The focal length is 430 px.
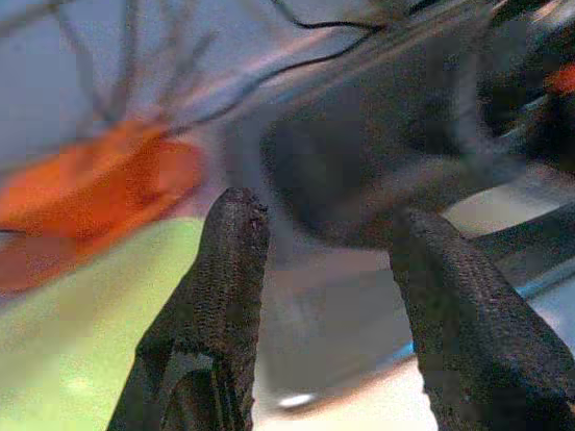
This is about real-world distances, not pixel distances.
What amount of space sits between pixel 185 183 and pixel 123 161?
2.19 inches

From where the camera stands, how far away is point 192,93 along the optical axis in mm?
530

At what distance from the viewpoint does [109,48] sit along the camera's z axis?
1.561 ft

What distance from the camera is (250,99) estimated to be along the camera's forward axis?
0.519m

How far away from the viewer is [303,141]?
1.527 ft

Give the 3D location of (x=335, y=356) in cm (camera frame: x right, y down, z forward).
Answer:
(2.0, 5.8, 17.0)

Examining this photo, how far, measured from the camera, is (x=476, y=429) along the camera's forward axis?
62 mm

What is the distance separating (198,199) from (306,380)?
0.730 ft

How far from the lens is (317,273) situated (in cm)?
21.5

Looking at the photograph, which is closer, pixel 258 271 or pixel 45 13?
pixel 258 271

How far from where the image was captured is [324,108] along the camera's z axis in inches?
18.79

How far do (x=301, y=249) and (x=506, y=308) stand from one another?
0.176 metres

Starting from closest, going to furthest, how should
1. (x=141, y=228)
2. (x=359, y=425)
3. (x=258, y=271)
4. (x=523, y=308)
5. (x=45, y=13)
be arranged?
(x=523, y=308), (x=258, y=271), (x=359, y=425), (x=141, y=228), (x=45, y=13)

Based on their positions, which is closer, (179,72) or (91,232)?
(91,232)

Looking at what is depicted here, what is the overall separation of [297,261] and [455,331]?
165mm

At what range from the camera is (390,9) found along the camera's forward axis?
0.496 metres

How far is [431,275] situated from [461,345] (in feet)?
0.050

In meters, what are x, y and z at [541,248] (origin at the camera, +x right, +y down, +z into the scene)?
(0.106, 0.014, 0.171)

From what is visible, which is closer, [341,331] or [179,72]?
[341,331]

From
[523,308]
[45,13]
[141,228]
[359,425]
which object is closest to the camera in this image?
[523,308]

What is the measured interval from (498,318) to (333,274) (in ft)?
0.486

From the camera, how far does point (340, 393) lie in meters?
0.158

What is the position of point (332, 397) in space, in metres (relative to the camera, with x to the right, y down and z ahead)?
(0.017, 0.068, 0.157)
